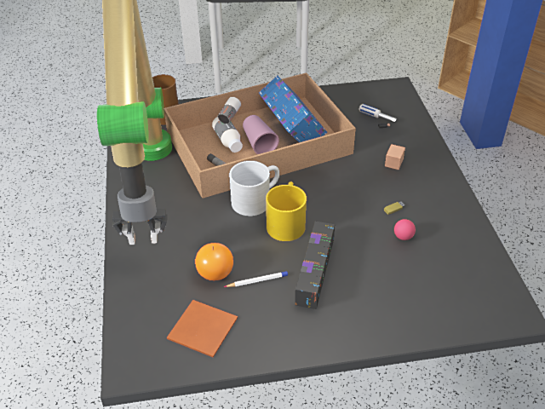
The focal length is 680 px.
Judging by eye, the block located at x=394, y=157 is 1.55 m from the camera.
The camera sees the cup located at x=255, y=133 at a depth of 1.58 m.
The depth at the ball located at x=404, y=229 is 1.38 m.
Checking the surface at x=274, y=71 against the mug located at x=285, y=221, the farther from the camera turns out to be the surface at x=274, y=71.
